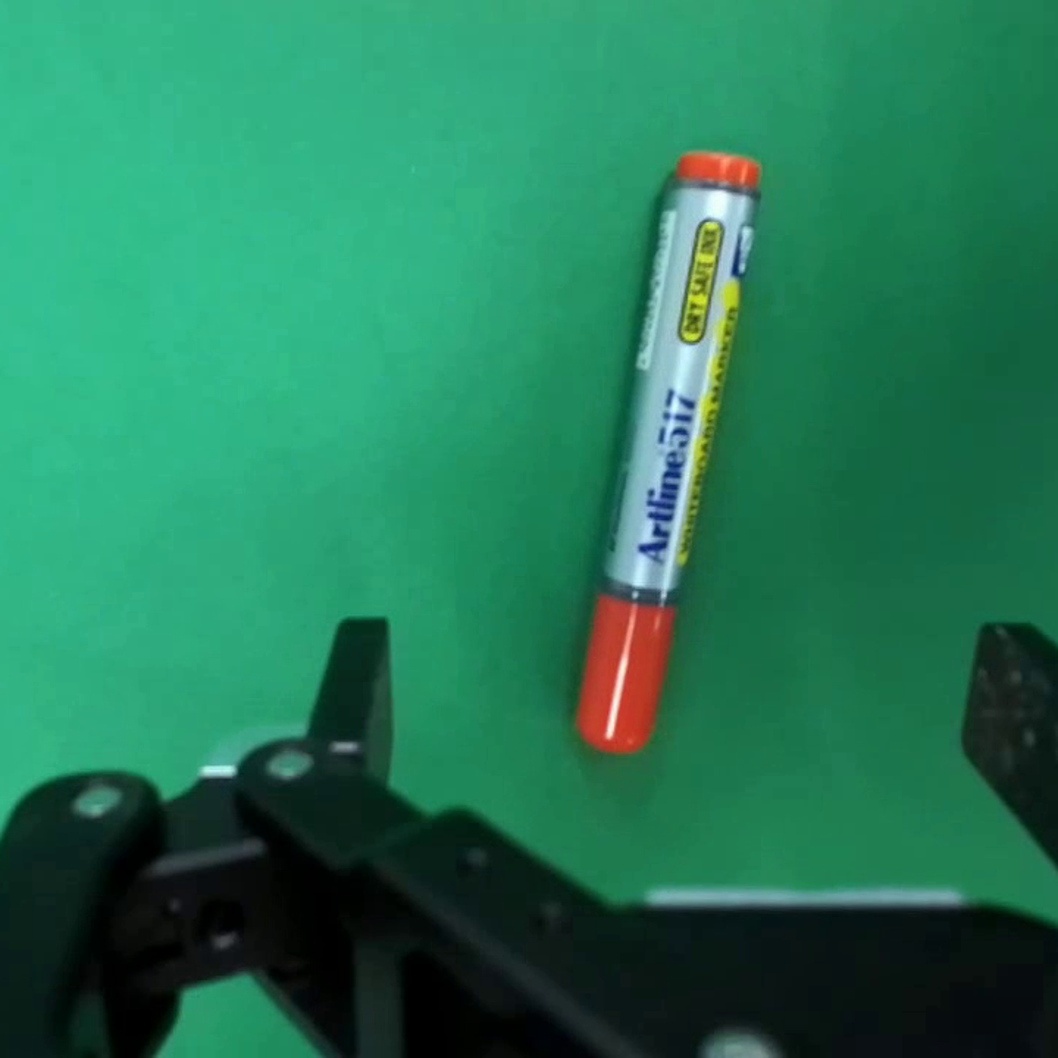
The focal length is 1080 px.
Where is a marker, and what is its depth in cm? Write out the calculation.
Location: (704, 225)
Edge pixels: (617, 751), (718, 153)
Apparent span = sqrt((718 - 617)^2 + (751 - 153)^2) = 606 px
Physical span: about 12.7 cm
Distance = focal length * physical span / apparent span = 1080 * 12.7 / 606 = 22.6 cm
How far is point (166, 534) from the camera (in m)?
0.242
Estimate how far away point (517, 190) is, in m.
0.227
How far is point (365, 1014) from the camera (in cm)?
10.0
